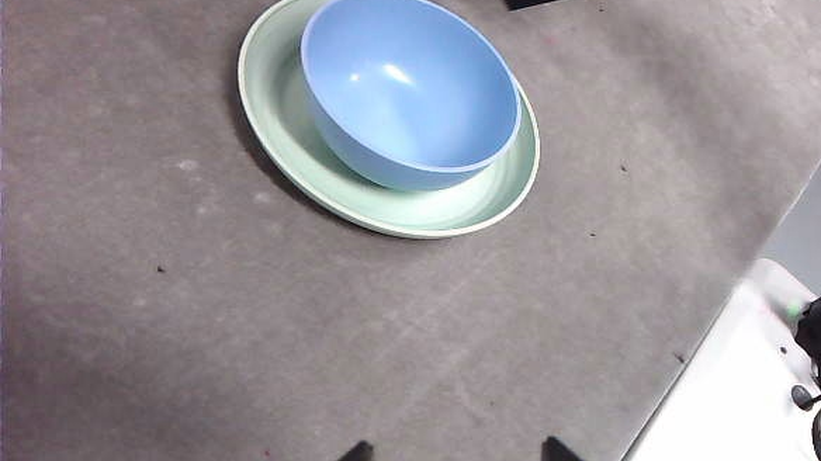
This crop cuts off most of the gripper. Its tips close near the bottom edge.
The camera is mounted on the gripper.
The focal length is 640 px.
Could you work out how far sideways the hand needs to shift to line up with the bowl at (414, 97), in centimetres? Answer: Left: 3 cm
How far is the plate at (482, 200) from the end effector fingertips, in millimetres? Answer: Roughly 324 mm
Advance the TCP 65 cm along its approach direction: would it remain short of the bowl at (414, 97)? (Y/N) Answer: N
